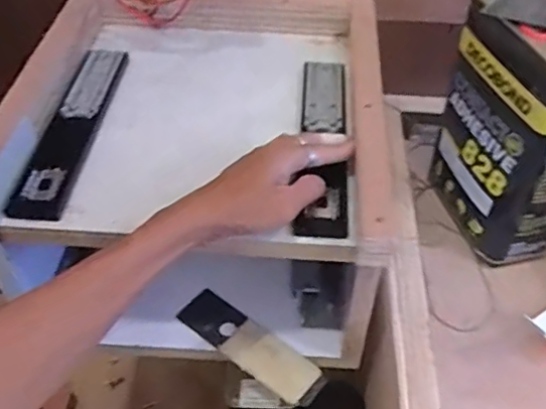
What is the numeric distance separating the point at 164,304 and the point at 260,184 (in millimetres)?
242

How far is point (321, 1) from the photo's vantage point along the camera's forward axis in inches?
28.35

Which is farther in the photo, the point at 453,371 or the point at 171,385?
the point at 171,385

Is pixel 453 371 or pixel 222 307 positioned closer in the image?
pixel 453 371

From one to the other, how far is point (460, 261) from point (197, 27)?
41.5cm

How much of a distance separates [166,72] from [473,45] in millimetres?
334

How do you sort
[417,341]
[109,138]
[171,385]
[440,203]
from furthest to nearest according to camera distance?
[171,385], [440,203], [109,138], [417,341]

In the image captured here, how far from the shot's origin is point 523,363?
0.544 meters

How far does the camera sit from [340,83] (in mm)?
632

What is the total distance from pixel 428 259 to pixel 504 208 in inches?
3.84

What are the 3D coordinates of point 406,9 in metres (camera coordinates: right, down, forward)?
(0.167, -0.243, 0.731)

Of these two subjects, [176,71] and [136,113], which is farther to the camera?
[176,71]

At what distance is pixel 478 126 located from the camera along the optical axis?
1.935ft

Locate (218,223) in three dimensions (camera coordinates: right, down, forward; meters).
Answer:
(-0.041, 0.014, 0.435)

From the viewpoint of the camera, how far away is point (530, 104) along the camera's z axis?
0.508m

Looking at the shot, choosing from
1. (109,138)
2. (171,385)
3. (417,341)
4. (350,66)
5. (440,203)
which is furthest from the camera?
(171,385)

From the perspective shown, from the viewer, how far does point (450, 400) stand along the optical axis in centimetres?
51.7

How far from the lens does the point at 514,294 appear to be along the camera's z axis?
23.97 inches

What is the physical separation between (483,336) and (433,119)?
30.8 centimetres

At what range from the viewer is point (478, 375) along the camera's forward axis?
21.08 inches

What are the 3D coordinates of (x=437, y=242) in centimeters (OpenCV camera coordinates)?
(18.8, 4.3, 65.1)

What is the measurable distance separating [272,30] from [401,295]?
37.0 centimetres

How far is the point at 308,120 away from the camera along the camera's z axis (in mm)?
585
